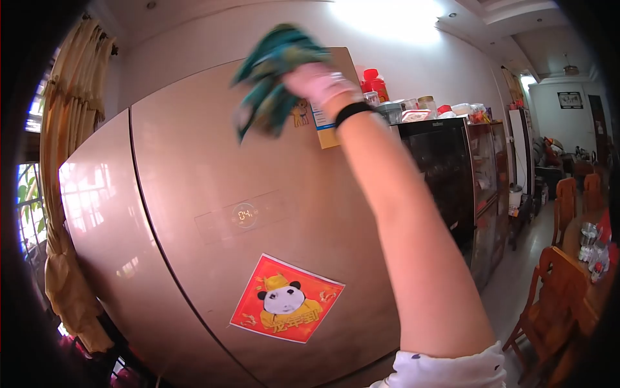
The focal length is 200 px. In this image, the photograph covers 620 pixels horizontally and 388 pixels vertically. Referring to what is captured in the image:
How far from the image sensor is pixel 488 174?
1.01 metres

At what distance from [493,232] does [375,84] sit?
1410mm

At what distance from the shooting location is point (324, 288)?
1.365 feet

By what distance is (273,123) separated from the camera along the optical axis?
327 mm

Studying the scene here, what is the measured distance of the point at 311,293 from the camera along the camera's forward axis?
0.41m

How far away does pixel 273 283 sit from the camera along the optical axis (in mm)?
375

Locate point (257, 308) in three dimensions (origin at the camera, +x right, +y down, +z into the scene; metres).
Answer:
(-0.141, 0.243, 0.371)

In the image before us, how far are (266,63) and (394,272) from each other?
371 mm

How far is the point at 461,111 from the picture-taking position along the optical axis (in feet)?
3.30

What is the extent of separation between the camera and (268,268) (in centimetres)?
37.0

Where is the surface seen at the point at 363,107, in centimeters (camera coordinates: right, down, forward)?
(5.9, -12.7, 25.8)

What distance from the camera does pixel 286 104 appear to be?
33.6 cm

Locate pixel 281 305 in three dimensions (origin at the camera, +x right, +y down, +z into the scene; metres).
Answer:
(-0.090, 0.239, 0.389)

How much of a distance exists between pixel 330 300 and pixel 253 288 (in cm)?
17.9

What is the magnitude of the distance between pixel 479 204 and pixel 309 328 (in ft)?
3.88

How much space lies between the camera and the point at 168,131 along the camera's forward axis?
104.5 cm
